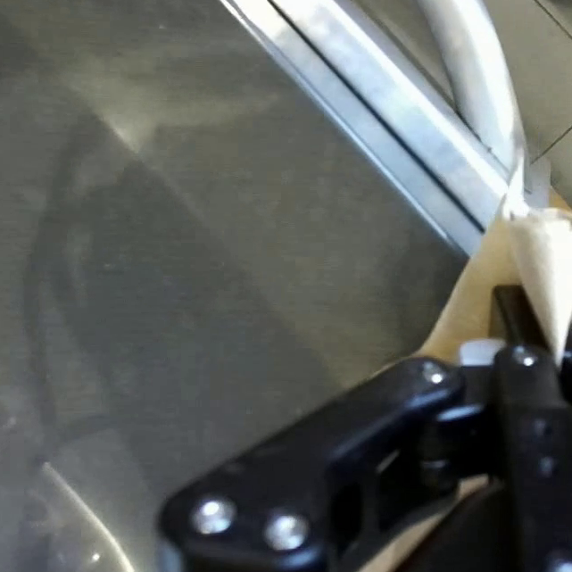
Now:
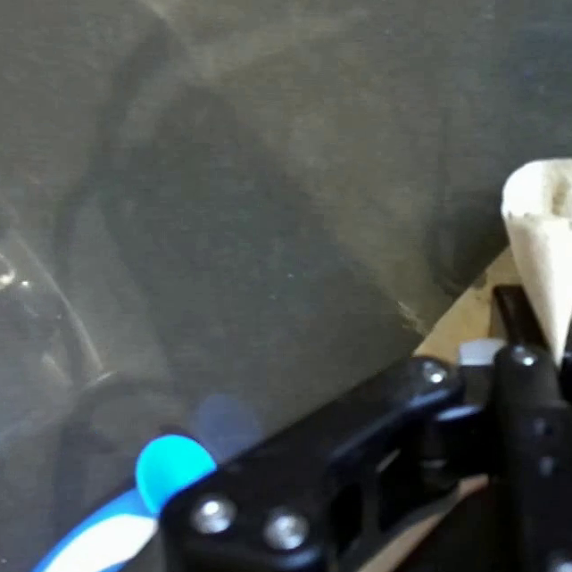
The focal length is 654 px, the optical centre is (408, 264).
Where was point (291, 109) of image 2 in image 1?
hidden
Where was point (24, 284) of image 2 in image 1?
out of view
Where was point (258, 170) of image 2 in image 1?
hidden
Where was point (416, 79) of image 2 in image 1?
hidden
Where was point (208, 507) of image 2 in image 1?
on the gripper
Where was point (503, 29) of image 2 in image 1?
hidden
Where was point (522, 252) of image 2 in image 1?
moved
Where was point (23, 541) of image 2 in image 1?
out of view
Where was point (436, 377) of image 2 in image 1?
on the gripper
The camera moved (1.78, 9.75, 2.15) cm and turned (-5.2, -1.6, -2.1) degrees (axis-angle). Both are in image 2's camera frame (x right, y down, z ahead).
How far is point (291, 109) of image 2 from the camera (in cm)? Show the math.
In image 1: hidden, so can't triangulate
Depth ~ 17.9 cm
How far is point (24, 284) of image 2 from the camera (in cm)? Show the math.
In image 1: out of view, so can't triangulate
Depth ~ 22.2 cm
